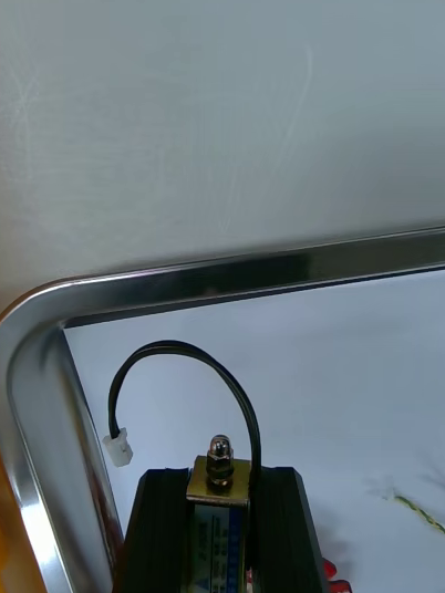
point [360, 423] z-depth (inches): 7
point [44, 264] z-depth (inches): 6
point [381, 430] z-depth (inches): 7
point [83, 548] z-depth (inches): 7
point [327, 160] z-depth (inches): 6
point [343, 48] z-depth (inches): 6
